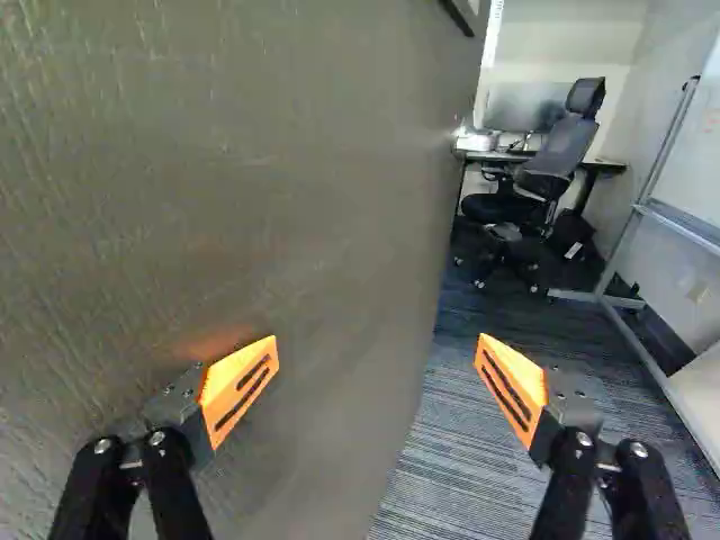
<question>Estimate the distance between the camera and the monitor seen at <519, 108>. Give it in metres.</question>
<answer>2.28 m</answer>
<question>Of the two, the surface at <221, 367> and the wheeled swivel chair seen at <552, 158>, which one is farther back?</question>
<answer>the wheeled swivel chair seen at <552, 158></answer>
<question>Find the distance between the tabletop seen at <602, 168> and the camera. Give it in metres.</question>
<answer>2.07 m</answer>
<question>Tell which is farther away: the surface at <595, 362> or the surface at <595, 179>.</question>
<answer>the surface at <595, 179></answer>
<question>Range to the surface at <555, 113>, in metres?</question>
<answer>2.23 m</answer>
<question>Find the depth of the surface at <521, 288>. Give it in metres.</question>
<answer>1.87 m</answer>
<question>Estimate the distance between the camera and the surface at <496, 109>. Give it in metres.</question>
<answer>2.32 m</answer>
